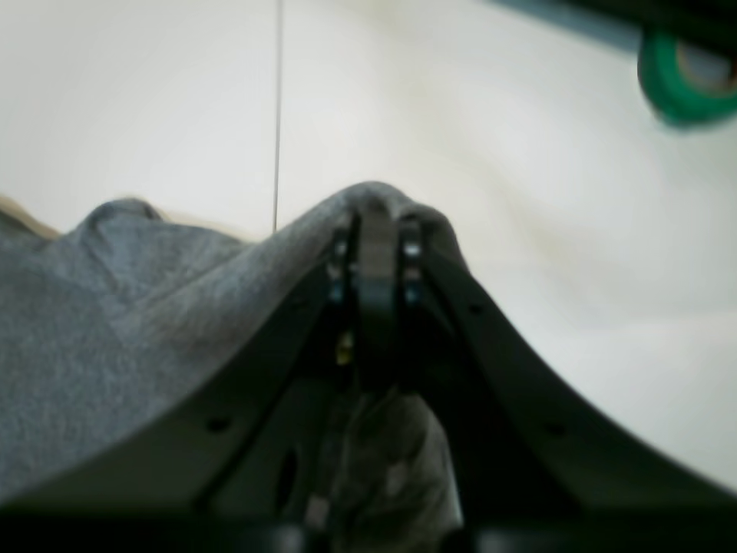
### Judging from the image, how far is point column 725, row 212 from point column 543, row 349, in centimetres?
11.0

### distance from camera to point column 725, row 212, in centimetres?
19.4

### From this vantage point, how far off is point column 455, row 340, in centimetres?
7.8

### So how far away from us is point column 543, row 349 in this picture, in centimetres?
19.9

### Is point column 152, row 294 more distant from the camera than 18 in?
No

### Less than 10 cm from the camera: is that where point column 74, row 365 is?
No

